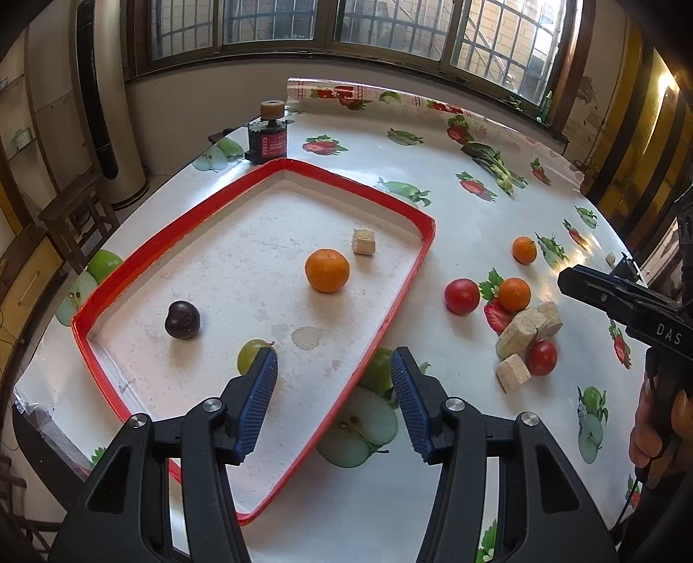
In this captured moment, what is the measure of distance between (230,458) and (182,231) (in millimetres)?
224

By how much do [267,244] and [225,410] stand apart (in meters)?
0.192

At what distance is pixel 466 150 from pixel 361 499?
2.076 ft

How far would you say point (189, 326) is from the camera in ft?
0.550

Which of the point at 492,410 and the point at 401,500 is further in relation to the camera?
the point at 492,410

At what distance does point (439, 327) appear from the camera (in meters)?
0.213

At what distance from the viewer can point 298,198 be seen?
0.973 ft

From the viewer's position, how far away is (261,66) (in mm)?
1015

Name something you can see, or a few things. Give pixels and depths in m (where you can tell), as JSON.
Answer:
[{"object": "beige block", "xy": [362, 241], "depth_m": 0.234}, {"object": "wooden stool", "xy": [71, 196]}, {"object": "red-rimmed tray", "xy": [380, 289], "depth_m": 0.229}, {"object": "dark plum", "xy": [182, 319], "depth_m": 0.165}, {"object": "green grape-like fruit", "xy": [251, 354]}]

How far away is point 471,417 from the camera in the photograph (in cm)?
6.8

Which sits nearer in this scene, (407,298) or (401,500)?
(401,500)

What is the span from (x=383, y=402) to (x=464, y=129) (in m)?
0.647

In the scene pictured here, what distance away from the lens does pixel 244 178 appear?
271mm

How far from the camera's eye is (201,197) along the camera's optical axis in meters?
0.287

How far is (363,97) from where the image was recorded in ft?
1.487

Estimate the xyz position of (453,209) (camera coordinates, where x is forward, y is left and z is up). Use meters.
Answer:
(0.329, -0.165, 0.103)

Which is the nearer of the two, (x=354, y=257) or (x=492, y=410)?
(x=492, y=410)

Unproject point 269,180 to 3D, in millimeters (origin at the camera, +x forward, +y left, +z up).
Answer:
(304, 78, 128)
